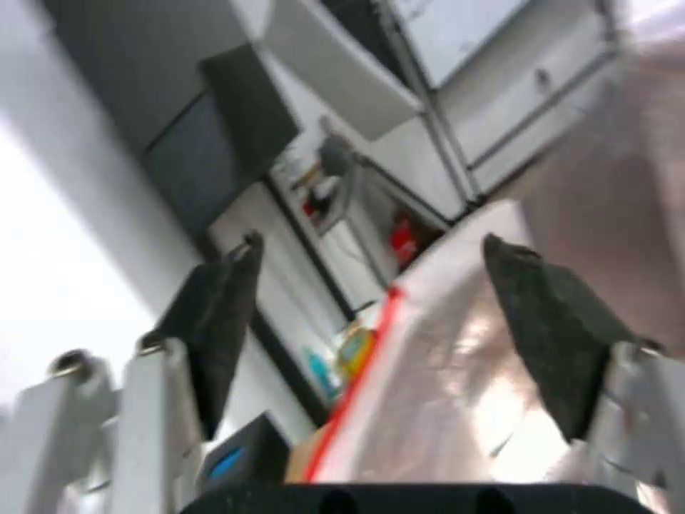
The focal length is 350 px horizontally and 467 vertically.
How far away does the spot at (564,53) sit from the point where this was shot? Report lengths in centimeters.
about 240.1 centimeters
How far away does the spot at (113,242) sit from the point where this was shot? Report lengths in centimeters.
about 69.9 centimeters
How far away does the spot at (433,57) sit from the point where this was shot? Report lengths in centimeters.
about 232.2 centimeters
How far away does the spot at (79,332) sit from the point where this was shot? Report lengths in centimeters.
about 76.6 centimeters
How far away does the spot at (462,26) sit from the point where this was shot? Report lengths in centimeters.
about 225.6 centimeters
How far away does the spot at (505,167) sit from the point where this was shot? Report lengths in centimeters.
about 263.3 centimeters
